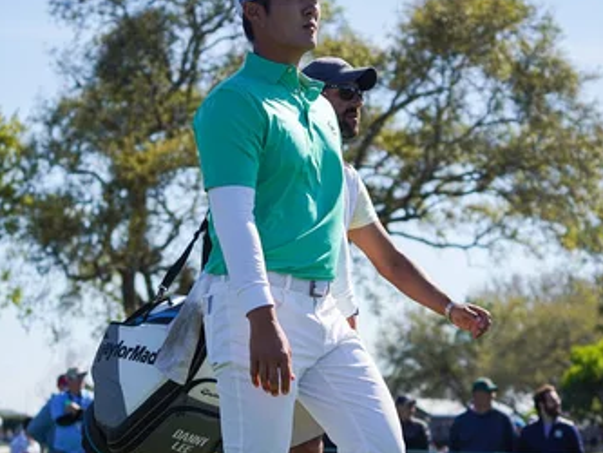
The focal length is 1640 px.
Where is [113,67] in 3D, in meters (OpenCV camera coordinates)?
(-4.72, -3.97, 41.08)

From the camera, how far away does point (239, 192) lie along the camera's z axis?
5275 mm

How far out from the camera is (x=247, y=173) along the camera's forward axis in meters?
5.31

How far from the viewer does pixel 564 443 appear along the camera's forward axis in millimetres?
19352

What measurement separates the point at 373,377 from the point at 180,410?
77cm

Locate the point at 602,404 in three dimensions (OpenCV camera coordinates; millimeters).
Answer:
(13401, 7951, 73456)

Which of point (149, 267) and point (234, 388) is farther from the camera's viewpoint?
point (149, 267)

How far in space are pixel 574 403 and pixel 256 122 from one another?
7029 cm

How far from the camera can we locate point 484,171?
41.2 meters

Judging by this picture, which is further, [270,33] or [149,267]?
[149,267]

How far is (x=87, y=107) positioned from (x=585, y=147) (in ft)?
40.7

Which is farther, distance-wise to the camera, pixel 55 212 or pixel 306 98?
pixel 55 212

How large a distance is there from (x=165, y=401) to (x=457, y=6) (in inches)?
1399

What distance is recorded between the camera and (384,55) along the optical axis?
4088cm

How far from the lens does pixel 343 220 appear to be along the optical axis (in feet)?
19.0

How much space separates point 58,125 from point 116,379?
3566cm

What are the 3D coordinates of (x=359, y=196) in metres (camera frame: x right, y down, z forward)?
(0.23, -0.12, 6.66)

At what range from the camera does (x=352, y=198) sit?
21.7 feet

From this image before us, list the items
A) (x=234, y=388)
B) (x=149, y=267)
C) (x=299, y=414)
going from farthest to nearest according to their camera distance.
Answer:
(x=149, y=267), (x=299, y=414), (x=234, y=388)

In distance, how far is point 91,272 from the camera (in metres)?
40.8

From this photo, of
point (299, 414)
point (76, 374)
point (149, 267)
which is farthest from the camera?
point (149, 267)

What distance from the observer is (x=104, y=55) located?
1619 inches

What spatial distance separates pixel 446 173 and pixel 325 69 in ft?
115
